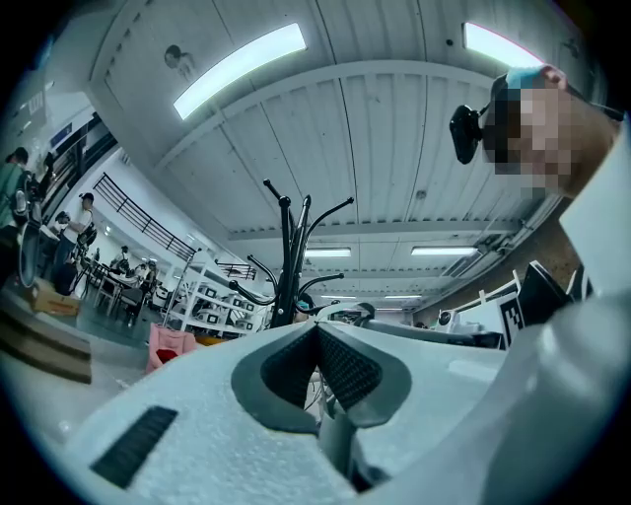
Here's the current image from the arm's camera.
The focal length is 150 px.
| measured depth of point (403, 290) | 4.01 meters |
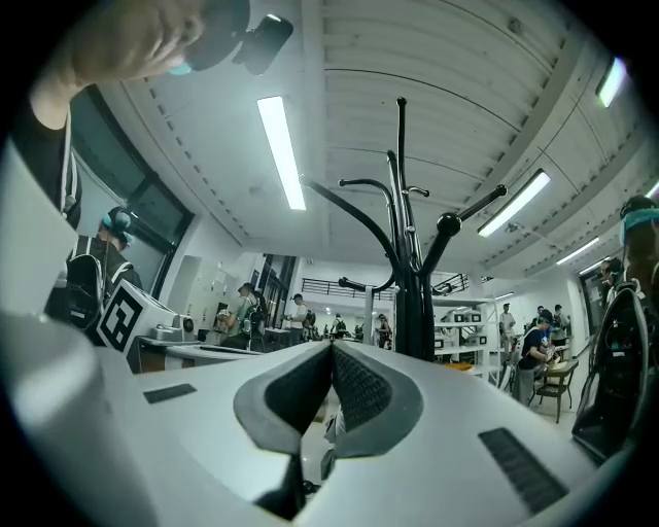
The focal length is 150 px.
| measured depth of point (282, 296) | 3.85 meters |
